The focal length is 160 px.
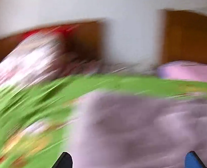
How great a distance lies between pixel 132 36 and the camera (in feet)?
5.253

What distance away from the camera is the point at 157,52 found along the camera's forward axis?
1.629 meters

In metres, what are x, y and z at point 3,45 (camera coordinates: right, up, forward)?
(-1.268, 0.536, 1.648)

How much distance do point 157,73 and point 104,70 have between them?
50.0cm

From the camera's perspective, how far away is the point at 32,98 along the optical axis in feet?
1.450

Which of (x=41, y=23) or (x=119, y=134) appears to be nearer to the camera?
(x=119, y=134)

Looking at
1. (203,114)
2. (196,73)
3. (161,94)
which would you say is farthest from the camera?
(196,73)

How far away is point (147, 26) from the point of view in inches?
60.92

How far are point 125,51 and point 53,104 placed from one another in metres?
1.366

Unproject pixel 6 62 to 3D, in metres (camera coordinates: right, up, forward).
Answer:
(-0.930, 0.248, 1.278)

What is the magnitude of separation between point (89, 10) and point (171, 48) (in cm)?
93.5

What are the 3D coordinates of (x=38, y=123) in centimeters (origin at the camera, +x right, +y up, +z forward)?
(-14.8, -8.2, 32.2)

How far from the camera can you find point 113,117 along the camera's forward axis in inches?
10.57

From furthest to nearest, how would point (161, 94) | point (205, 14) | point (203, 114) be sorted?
point (205, 14) > point (161, 94) > point (203, 114)

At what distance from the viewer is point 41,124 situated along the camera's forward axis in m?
0.321

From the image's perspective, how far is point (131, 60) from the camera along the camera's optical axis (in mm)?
1693

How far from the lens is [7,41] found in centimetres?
163.0

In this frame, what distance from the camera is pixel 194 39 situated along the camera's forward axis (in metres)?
1.386

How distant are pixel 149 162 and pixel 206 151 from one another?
0.305 feet

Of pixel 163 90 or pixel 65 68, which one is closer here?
pixel 163 90

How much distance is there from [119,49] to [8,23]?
1437 mm

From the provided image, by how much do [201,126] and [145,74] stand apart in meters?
1.144

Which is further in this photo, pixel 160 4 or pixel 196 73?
pixel 160 4
